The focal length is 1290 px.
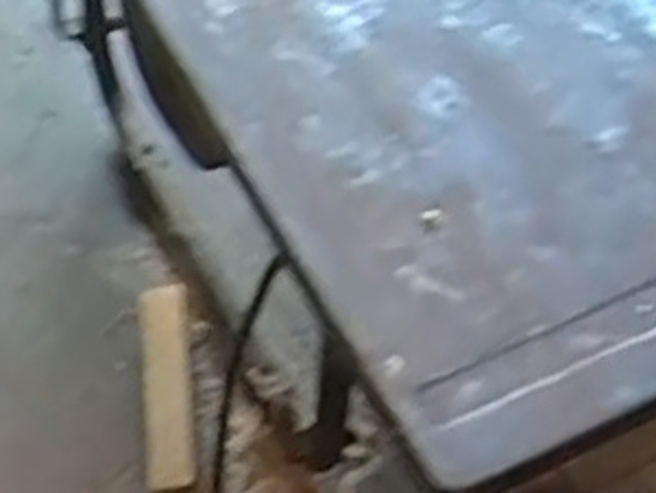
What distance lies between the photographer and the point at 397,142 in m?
0.459

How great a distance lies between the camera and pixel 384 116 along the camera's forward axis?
46.7 cm

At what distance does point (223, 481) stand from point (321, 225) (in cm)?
23.4

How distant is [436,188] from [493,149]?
2.8 centimetres

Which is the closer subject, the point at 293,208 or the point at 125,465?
the point at 293,208

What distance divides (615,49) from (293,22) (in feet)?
0.404

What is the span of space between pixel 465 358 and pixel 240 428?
261mm

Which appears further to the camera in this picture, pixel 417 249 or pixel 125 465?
pixel 125 465

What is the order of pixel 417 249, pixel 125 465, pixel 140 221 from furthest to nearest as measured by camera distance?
1. pixel 140 221
2. pixel 125 465
3. pixel 417 249

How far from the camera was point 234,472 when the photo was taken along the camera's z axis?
64.2cm

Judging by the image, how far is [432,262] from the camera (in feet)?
1.416

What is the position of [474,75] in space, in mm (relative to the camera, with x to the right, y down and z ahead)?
(54, -64, 476)

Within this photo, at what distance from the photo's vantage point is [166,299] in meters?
0.675

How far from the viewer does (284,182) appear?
45.1cm

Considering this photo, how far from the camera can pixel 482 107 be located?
18.44 inches

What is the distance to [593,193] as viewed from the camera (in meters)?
0.450

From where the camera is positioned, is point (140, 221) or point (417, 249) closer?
point (417, 249)

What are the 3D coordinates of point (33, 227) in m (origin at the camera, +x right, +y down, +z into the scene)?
(-0.166, -0.011, 0.725)

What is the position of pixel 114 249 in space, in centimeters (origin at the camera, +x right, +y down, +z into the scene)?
(-11.9, 0.2, 71.4)

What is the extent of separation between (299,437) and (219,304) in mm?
124

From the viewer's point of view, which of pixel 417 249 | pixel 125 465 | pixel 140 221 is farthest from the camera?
pixel 140 221

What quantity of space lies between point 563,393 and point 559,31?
15.6 cm

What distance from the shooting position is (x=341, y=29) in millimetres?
491
